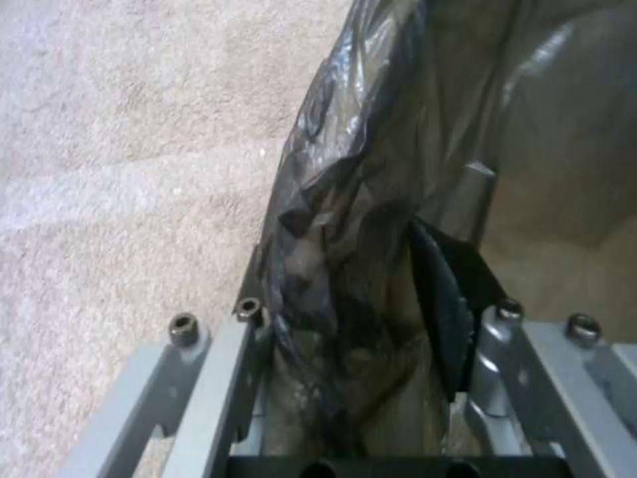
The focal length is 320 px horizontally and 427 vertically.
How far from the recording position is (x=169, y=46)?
38.5 cm

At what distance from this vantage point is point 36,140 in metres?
0.336

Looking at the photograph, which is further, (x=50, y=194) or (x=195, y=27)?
(x=195, y=27)

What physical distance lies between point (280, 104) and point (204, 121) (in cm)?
8.2

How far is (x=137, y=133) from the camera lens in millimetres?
343

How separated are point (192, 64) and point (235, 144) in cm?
10.4

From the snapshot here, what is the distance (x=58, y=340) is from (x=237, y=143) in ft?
0.676

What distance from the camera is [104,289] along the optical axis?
28.7 cm

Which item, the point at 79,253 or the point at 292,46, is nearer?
the point at 79,253

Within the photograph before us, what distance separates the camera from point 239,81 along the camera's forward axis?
14.49 inches

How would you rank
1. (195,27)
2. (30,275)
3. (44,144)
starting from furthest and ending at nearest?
1. (195,27)
2. (44,144)
3. (30,275)

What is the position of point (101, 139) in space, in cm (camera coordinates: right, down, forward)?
(-22.7, -8.1, 33.9)

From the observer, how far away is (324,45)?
0.389 metres

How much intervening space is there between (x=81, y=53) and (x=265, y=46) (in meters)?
0.215

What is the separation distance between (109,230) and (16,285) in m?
0.081

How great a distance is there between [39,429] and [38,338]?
0.184ft

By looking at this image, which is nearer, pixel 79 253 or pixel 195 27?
pixel 79 253

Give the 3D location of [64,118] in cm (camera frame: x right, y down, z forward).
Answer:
(-27.2, -10.0, 34.7)

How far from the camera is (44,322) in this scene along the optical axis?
0.275 metres

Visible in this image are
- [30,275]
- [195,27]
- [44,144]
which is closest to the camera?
[30,275]

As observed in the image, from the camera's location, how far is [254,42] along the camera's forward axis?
38.9 cm

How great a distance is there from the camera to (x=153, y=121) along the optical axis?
0.349m

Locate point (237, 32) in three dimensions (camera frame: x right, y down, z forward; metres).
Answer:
(-0.098, -0.192, 0.395)
